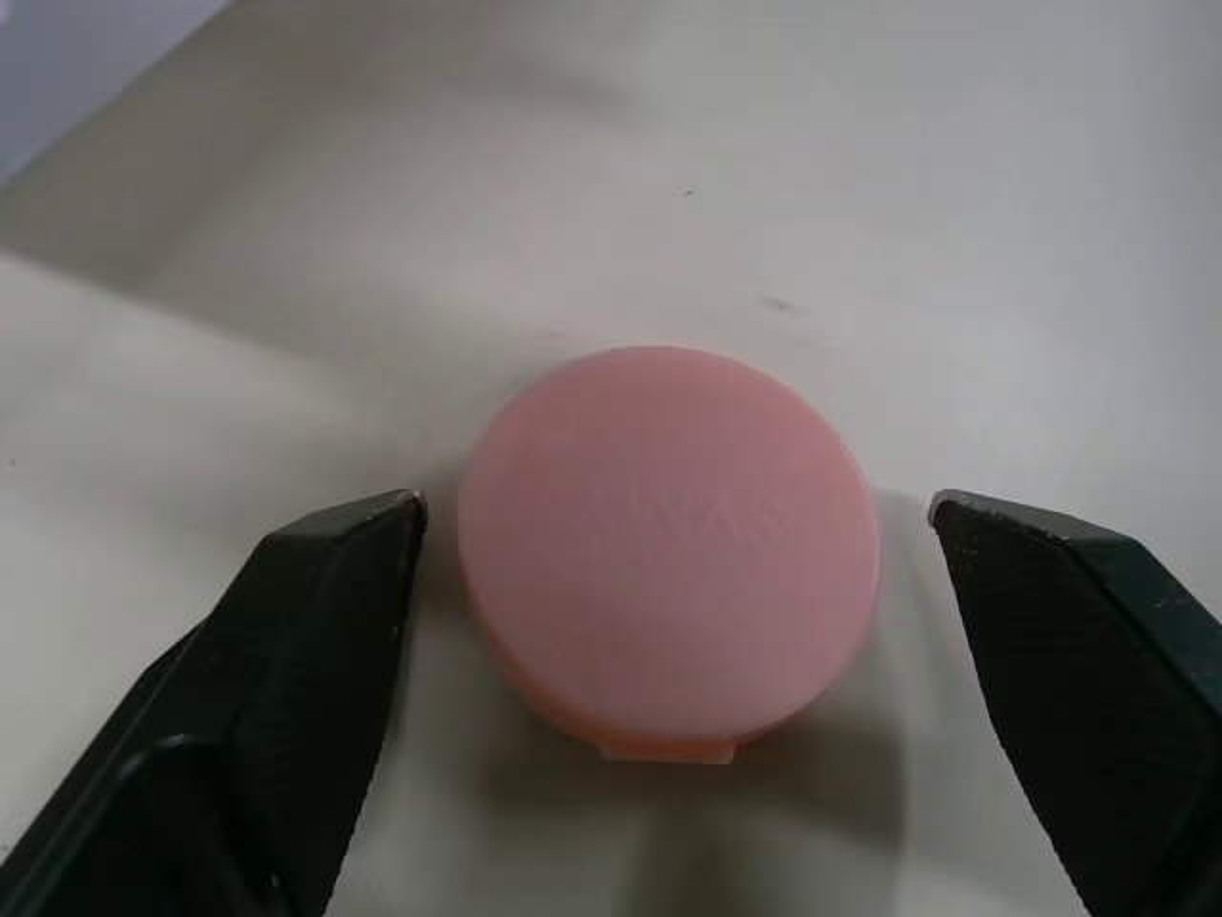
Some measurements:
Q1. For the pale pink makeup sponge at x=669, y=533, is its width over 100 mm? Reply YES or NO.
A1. NO.

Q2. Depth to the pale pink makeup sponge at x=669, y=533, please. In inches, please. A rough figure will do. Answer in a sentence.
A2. In camera coordinates, the pale pink makeup sponge at x=669, y=533 has a depth of 3 in.

